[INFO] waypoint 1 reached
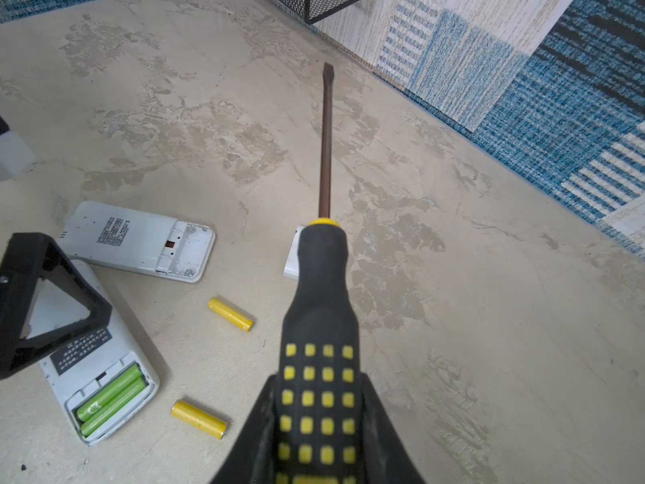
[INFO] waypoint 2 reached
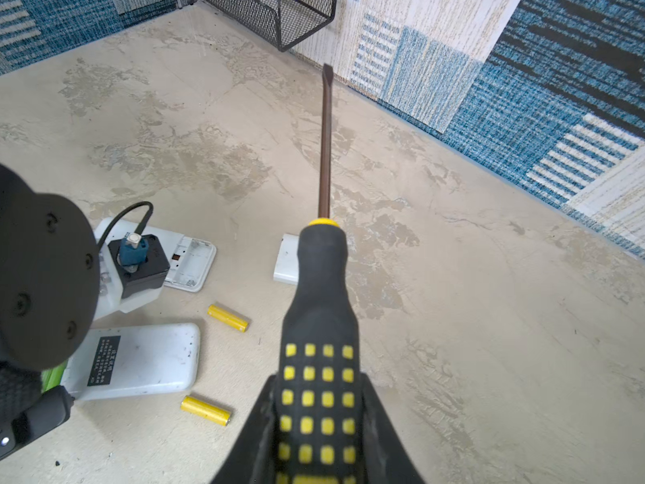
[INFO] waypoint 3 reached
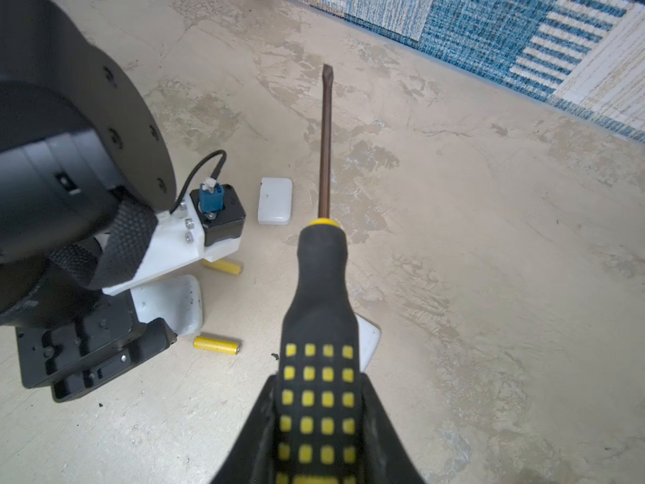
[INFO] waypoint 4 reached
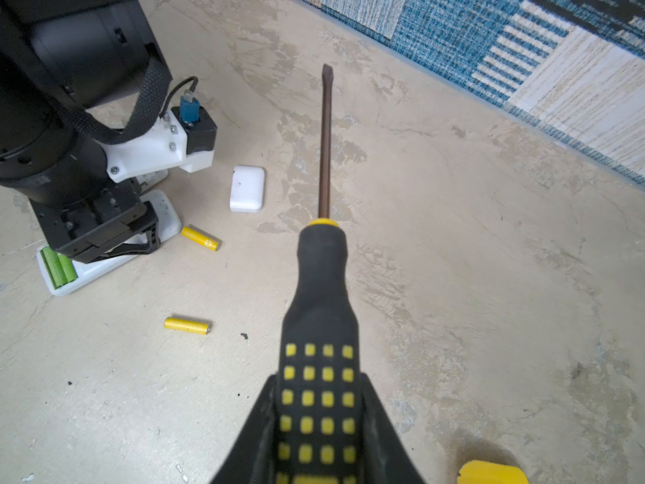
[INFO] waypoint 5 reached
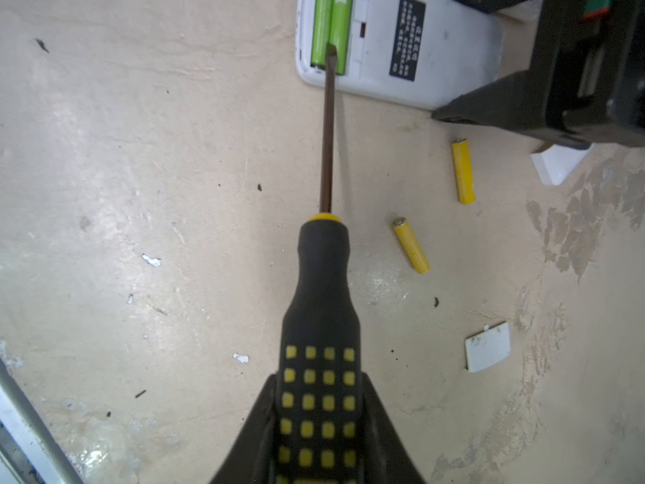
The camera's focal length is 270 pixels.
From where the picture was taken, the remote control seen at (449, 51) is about 16.2 centimetres away.
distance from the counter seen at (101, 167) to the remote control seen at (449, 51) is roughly 20.0 centimetres
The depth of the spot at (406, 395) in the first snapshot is 24.3 centimetres.
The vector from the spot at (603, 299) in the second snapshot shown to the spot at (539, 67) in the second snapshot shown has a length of 28.6 centimetres.
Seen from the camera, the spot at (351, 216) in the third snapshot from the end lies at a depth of 32.0 centimetres.
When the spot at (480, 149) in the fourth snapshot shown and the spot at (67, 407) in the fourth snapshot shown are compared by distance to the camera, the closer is the spot at (67, 407) in the fourth snapshot shown.
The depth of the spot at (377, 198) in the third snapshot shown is 33.0 centimetres.
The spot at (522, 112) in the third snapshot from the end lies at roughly 38.2 centimetres from the camera.
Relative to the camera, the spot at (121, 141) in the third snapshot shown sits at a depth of 9.5 centimetres.
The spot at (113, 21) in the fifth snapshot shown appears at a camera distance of 12.2 centimetres.
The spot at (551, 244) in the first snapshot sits 35.0 centimetres from the camera.
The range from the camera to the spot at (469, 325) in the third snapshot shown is 28.5 centimetres.
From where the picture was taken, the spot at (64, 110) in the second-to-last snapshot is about 14.3 centimetres away.
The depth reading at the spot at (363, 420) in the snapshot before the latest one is 6.7 centimetres.
